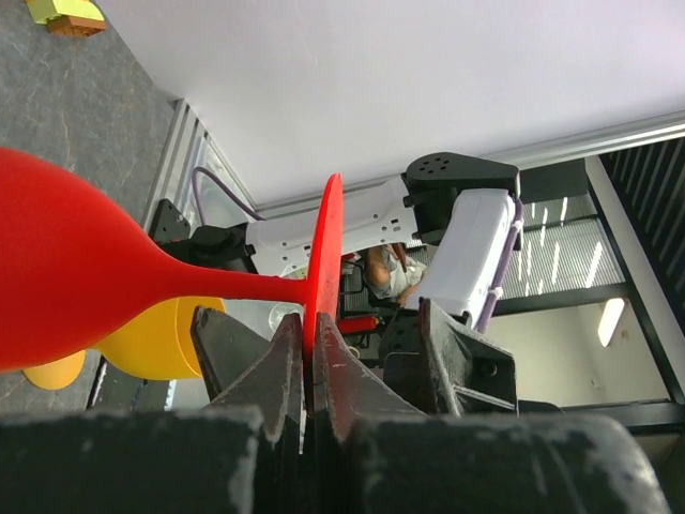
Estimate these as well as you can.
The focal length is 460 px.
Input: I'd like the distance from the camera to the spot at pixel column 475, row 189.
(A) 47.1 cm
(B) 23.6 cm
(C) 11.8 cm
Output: (A)
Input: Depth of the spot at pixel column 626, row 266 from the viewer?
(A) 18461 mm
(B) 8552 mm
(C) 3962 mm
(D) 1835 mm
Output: (C)
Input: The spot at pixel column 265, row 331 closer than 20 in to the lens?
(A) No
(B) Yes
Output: (A)
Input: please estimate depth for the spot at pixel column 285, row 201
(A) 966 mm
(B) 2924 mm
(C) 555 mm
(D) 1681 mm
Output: (A)
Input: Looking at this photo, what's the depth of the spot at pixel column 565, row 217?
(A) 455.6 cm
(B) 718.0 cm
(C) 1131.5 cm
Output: (A)
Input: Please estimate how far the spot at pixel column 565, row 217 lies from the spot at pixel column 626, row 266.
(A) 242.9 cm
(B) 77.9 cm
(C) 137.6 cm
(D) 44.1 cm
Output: (B)
